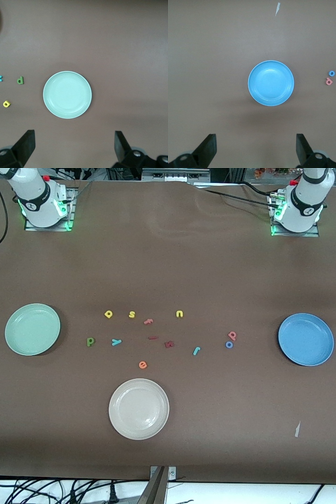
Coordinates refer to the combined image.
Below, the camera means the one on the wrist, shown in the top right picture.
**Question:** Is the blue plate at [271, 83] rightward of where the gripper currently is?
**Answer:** Yep

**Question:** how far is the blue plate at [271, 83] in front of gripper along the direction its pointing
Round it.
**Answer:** ~44 cm

